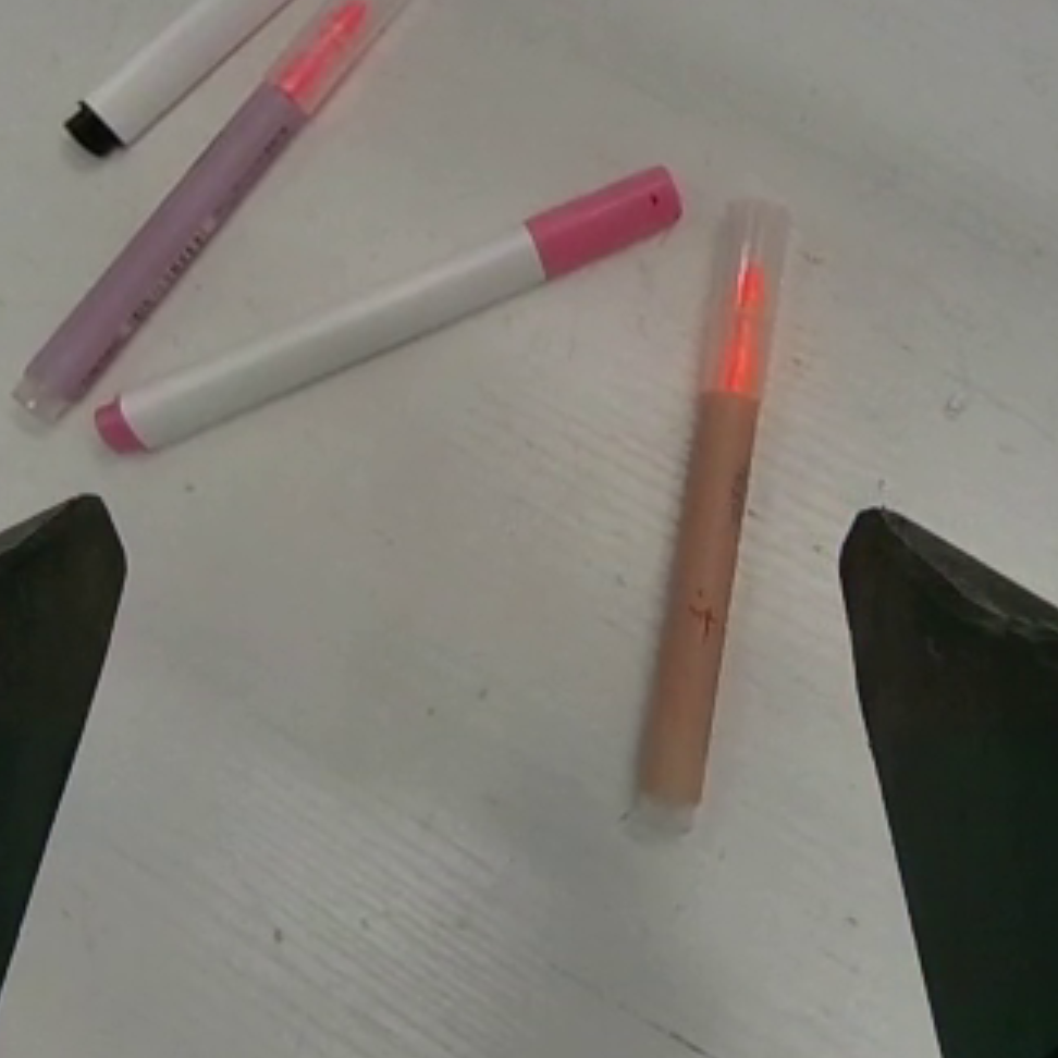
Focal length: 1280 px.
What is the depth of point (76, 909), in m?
0.240
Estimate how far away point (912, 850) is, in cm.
12.5
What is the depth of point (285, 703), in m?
0.245
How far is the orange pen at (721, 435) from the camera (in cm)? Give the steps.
Actual size ≈ 11.8 cm
Endpoints: (662, 820), (757, 204)
Apparent size = √((757 - 662)² + (820 - 204)²) = 623 px
Distance from the camera = focal length · actual size / apparent size = 1280 · 11.8 / 623 = 24.2 cm
